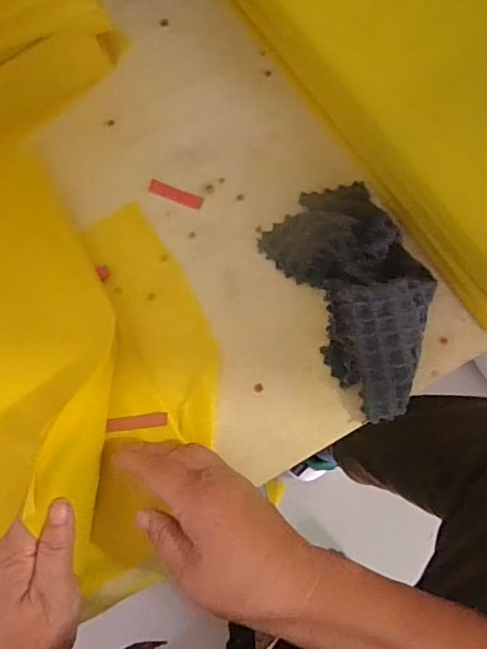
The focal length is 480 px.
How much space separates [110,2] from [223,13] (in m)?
0.10

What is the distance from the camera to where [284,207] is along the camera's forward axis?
0.38 meters

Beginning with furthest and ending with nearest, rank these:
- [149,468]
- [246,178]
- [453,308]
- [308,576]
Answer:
[246,178] > [453,308] > [149,468] > [308,576]

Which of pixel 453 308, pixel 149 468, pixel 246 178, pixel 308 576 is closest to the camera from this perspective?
pixel 308 576

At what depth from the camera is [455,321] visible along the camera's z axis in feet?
1.14

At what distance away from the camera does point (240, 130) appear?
0.39m

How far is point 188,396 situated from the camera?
0.36m

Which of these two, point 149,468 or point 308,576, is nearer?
point 308,576

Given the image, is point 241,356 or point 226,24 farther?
point 226,24

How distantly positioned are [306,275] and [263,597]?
0.21 meters

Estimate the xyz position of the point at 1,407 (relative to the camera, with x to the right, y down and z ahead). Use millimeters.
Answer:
(-182, 63, 364)

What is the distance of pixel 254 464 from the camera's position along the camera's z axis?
0.34m

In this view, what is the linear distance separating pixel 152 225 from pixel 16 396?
0.548 feet

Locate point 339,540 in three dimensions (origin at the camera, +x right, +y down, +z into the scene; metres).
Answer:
(0.139, 0.315, 0.703)

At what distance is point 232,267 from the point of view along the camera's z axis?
1.217 feet

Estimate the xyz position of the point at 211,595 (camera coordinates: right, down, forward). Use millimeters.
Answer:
(-17, 143, 254)

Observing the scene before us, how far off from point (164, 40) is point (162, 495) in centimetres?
36.8

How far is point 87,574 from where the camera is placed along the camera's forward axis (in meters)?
0.34

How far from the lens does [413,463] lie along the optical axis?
47.9cm

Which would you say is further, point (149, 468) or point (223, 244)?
point (223, 244)

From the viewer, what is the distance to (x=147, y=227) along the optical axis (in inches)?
15.19

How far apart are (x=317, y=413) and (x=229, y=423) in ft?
0.21

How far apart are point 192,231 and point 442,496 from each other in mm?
327
